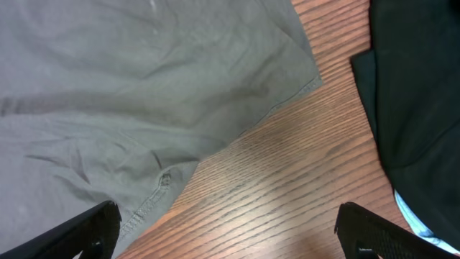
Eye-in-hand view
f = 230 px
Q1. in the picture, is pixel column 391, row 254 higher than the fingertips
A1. no

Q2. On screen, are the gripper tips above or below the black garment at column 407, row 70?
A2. below

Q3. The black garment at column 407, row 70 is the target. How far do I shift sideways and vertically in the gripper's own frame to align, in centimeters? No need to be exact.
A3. 17 to the right, then 3 up

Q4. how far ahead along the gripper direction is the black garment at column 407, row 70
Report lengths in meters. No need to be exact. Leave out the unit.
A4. 0.15

